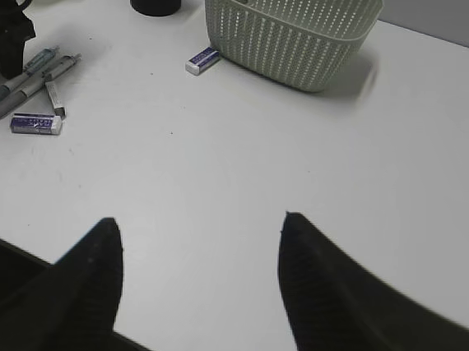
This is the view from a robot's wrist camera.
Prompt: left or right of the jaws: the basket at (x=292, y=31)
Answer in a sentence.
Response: To line up with the basket at (x=292, y=31), the gripper must shift right.

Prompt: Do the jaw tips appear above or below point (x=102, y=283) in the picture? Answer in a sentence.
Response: The jaw tips appear above point (x=102, y=283) in the picture.

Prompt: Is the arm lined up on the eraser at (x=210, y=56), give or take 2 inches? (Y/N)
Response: Y

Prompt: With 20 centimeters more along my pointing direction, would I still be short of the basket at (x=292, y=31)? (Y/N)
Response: Y

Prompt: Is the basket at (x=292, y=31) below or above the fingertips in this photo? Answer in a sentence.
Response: In the photo, the basket at (x=292, y=31) is above the fingertips.

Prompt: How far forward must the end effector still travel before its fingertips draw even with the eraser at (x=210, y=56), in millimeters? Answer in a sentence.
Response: Measured along the approach axis, the fingertips are short of the eraser at (x=210, y=56) by 437 millimeters.

